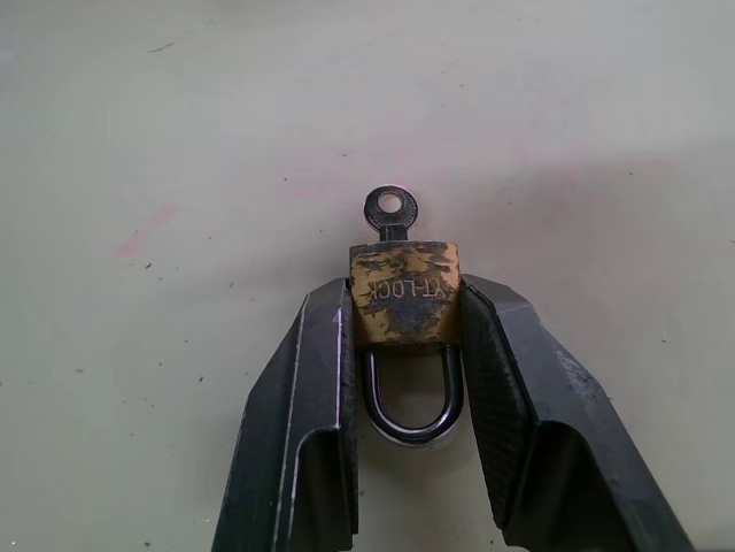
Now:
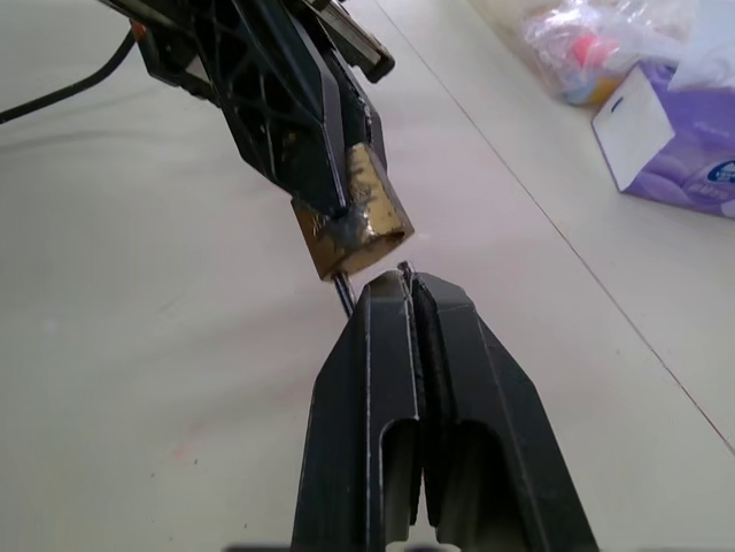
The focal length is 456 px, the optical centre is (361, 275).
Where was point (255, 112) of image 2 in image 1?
moved
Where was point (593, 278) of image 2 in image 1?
out of view
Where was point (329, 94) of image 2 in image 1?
moved
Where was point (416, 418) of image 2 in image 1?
on the gripper
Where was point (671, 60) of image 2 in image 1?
out of view
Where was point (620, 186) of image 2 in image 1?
out of view
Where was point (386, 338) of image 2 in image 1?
on the gripper
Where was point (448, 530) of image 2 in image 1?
on the gripper
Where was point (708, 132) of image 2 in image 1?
out of view
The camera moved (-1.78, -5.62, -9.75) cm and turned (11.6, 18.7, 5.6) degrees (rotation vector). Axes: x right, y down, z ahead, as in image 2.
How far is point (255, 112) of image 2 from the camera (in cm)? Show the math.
Same point in image 1: it moved, so can't triangulate
Estimated depth ≈ 10.3 cm
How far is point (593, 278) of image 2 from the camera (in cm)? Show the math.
Same point in image 1: out of view, so can't triangulate
Estimated depth ≈ 26.2 cm
